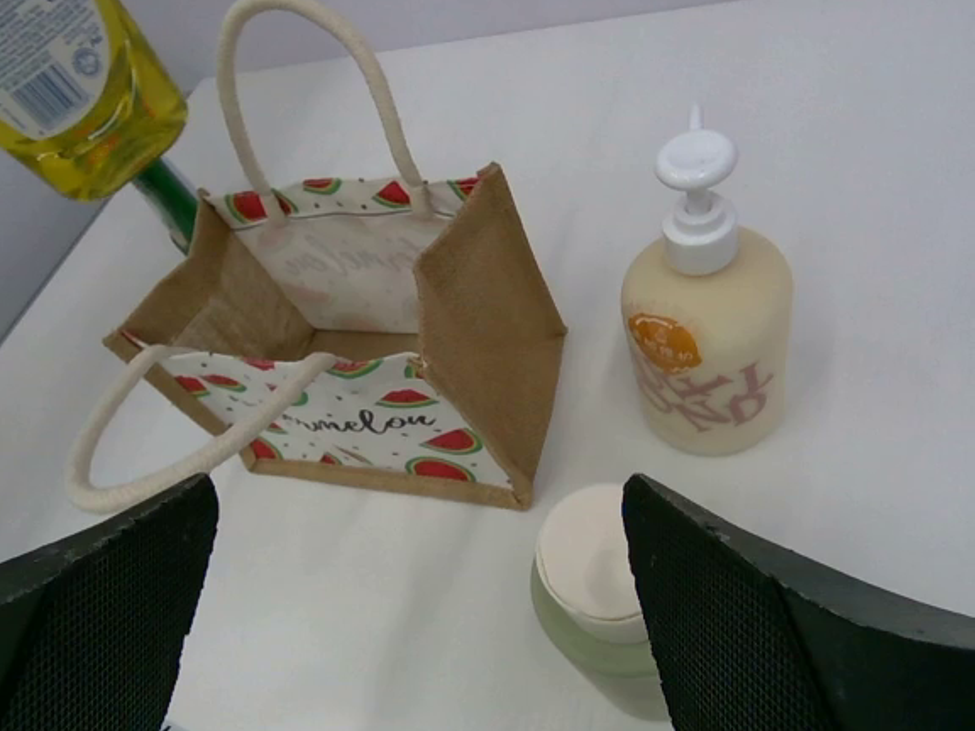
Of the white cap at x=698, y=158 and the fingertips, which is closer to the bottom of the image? the fingertips
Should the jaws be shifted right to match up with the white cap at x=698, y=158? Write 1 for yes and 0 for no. 1
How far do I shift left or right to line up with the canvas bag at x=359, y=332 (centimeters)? 5.3 centimeters left
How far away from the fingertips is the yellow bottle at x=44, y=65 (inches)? roughly 11.4 inches
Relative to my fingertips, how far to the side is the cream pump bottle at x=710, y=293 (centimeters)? 12.4 centimeters right
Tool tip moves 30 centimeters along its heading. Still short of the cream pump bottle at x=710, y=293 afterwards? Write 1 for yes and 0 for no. 0
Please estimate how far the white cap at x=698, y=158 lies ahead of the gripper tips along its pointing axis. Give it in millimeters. roughly 148 millimeters
